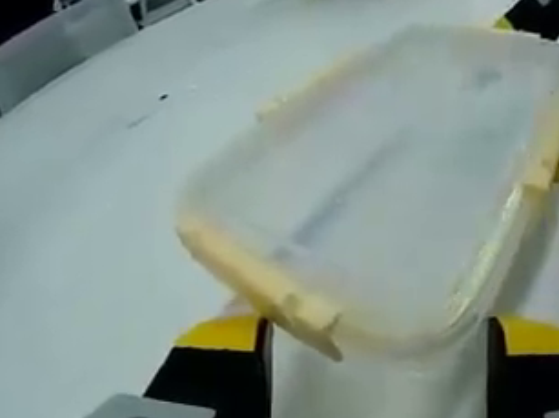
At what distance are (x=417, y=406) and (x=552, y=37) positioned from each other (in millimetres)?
207

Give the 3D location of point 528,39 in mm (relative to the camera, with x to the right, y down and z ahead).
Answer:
(123, -84, 150)

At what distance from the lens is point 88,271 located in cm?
23.8

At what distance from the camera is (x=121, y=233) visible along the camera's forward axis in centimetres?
25.8

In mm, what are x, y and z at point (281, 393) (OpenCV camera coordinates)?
(-3, 76, 146)

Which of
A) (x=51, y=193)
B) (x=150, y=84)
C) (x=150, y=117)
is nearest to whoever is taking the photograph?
(x=51, y=193)

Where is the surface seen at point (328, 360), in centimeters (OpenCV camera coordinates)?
(1.7, 6.3, 15.0)

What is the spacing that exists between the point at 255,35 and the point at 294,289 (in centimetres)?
49.7

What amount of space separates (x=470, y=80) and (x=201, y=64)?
0.394 metres

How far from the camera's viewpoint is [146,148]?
34.2 cm

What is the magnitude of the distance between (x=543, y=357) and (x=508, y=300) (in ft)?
0.241

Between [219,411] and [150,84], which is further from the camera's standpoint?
[150,84]

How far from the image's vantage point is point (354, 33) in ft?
1.387

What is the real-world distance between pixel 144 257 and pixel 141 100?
284 mm

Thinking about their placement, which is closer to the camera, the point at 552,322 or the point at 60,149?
the point at 552,322

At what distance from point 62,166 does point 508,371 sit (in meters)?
0.434

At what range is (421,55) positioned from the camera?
187 mm

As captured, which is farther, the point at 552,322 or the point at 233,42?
the point at 233,42

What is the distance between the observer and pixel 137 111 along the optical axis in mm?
423

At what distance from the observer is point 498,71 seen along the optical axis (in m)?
0.168

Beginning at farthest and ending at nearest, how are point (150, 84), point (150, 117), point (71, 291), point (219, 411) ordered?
point (150, 84), point (150, 117), point (71, 291), point (219, 411)

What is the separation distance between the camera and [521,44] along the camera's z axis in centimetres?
15.4

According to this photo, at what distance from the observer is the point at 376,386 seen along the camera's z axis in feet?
0.445
